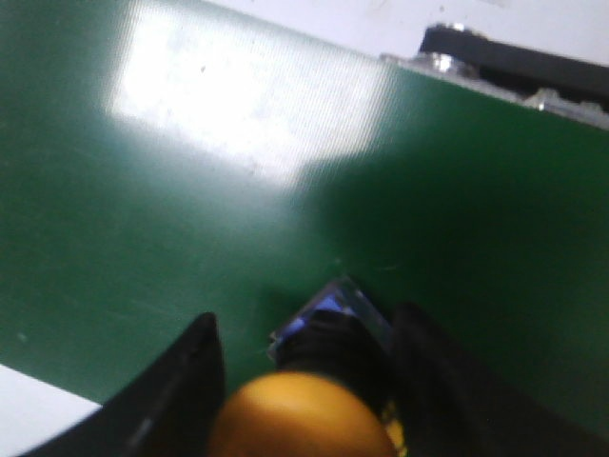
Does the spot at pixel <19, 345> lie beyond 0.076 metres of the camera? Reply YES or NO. YES
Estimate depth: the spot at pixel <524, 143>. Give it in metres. 0.151 metres
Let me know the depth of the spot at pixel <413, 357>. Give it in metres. 0.098 metres
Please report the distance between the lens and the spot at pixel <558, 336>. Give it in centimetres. 15.4 centimetres
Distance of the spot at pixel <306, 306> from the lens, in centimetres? 15.9 centimetres
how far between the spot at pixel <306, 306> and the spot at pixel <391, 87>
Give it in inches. 3.1 inches
